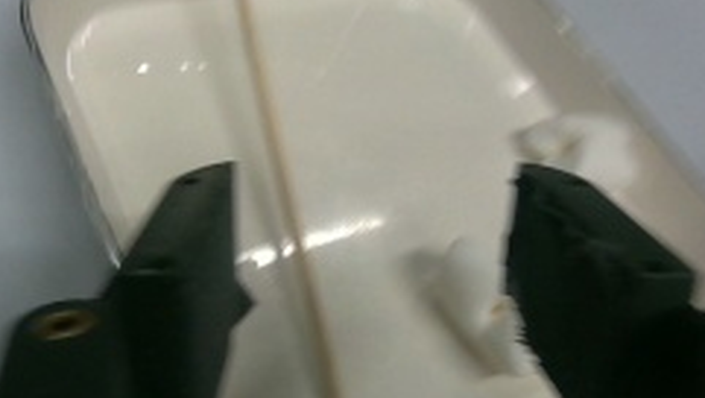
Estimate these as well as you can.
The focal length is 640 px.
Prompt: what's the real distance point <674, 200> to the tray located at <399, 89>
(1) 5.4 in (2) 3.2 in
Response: (2) 3.2 in

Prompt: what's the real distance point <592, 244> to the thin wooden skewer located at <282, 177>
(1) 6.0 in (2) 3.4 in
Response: (2) 3.4 in

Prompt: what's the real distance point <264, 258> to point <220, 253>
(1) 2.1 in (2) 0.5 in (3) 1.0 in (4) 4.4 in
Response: (1) 2.1 in

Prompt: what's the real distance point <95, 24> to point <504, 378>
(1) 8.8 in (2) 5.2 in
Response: (2) 5.2 in

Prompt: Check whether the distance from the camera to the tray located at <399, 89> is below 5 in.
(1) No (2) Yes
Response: (1) No

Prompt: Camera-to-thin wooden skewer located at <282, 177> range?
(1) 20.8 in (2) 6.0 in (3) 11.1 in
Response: (2) 6.0 in

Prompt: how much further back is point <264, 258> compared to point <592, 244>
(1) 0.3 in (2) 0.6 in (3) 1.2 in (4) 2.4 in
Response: (4) 2.4 in

